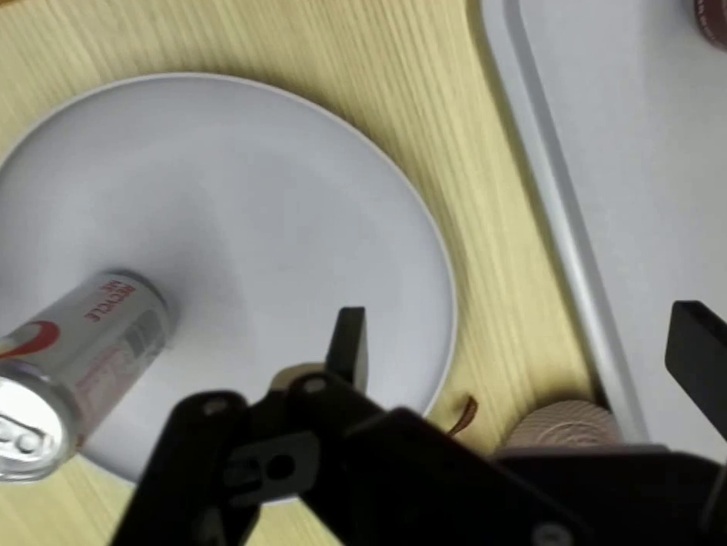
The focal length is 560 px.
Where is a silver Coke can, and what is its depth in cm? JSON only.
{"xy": [92, 338], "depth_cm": 25.8}
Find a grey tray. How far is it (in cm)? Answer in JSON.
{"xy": [685, 185], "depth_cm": 31.0}
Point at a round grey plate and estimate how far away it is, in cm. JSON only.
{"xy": [276, 185], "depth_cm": 30.1}
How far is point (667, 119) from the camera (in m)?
0.297
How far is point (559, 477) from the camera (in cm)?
8.7
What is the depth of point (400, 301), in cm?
32.6
